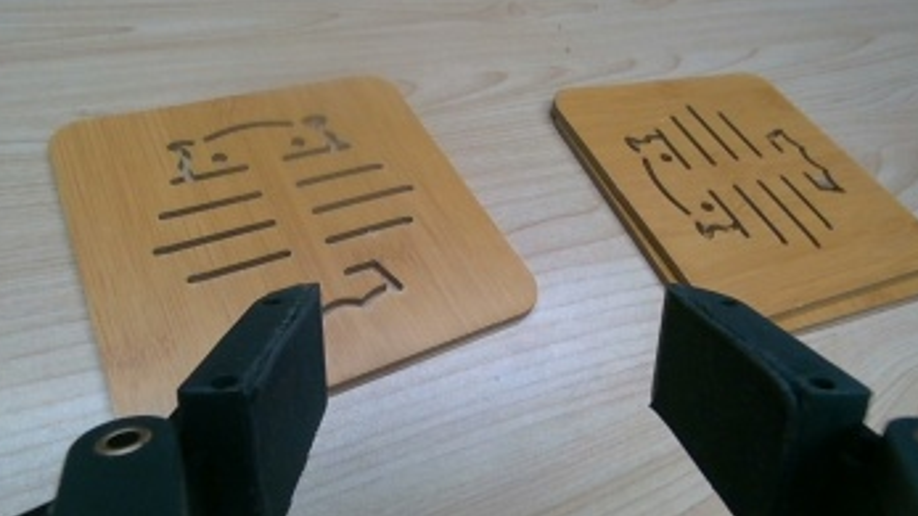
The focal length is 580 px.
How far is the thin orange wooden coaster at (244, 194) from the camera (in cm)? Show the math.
Physical size ≈ 14.0 cm
Opposite edges: (84, 274), (483, 209)
Size in the image = √((483 − 84)² + (274 − 209)²) = 404 px
Distance = focal length × physical size / size in the image = 580 × 14.0 / 404 = 20.1 cm
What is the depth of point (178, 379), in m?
0.165
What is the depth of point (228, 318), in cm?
17.9
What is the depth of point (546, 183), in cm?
24.5
